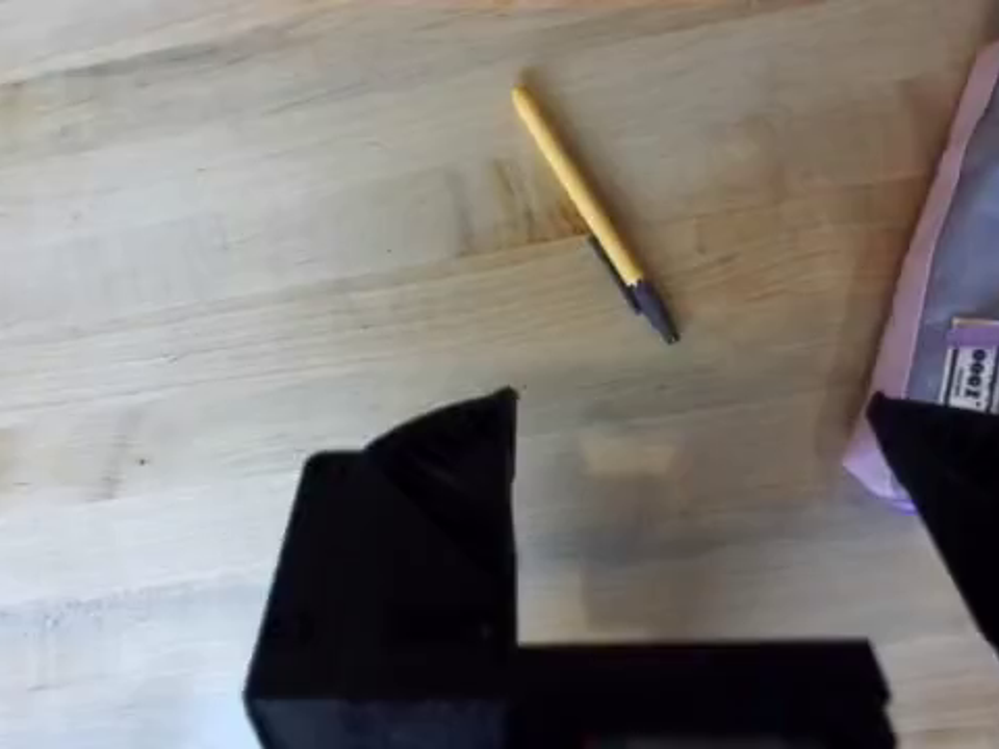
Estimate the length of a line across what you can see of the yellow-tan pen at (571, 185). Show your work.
Actual size: about 14.5 cm
Opposite edges: (512, 91), (671, 343)
Size in pixels = sqrt((671 - 512)^2 + (343 - 91)^2) = 298 px
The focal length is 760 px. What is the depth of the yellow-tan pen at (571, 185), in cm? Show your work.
Distance from the camera = focal length * actual size / size in pixels = 760 * 14.5 / 298 = 37.0 cm
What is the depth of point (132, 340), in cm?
39.3
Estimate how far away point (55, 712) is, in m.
0.385
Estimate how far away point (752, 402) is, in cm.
35.6
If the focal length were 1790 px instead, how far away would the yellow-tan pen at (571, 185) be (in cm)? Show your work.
Distance from the camera = focal length * actual size / size in pixels = 1790 * 14.5 / 298 = 87.1 cm
